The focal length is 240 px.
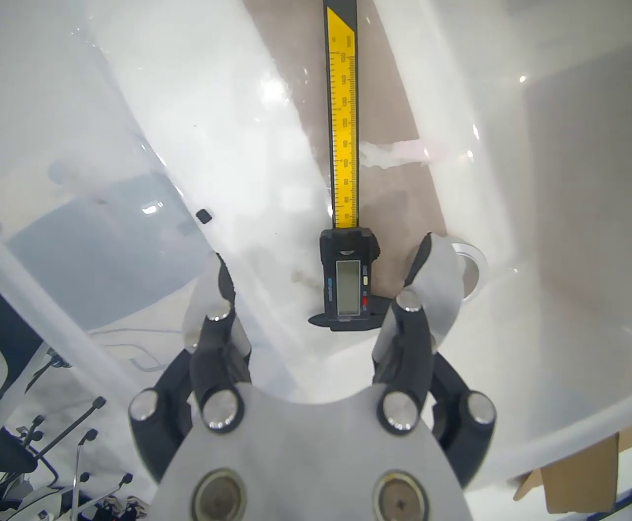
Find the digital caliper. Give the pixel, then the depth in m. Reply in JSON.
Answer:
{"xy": [345, 291], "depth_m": 0.143}

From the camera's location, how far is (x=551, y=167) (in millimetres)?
136

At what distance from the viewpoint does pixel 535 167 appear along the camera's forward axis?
136 millimetres

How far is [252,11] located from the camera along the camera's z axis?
0.11 meters

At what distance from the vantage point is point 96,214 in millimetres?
151

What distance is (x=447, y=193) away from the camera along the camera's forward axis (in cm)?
14.3

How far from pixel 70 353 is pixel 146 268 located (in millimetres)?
136

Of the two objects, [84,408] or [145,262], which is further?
[84,408]

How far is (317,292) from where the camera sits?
6.68 inches

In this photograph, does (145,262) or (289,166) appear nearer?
(289,166)

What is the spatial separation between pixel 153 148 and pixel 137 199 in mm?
35

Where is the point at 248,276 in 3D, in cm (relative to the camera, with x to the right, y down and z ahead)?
(-4.7, 1.8, 16.6)

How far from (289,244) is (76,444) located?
2.46 m

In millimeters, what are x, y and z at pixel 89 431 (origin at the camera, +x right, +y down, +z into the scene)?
(-1437, 1156, 1342)

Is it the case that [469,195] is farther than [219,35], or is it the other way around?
[469,195]

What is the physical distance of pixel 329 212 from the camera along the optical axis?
0.487ft

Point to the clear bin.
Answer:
(222,123)

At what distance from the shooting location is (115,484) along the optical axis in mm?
1592

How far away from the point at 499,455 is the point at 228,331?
0.35 metres
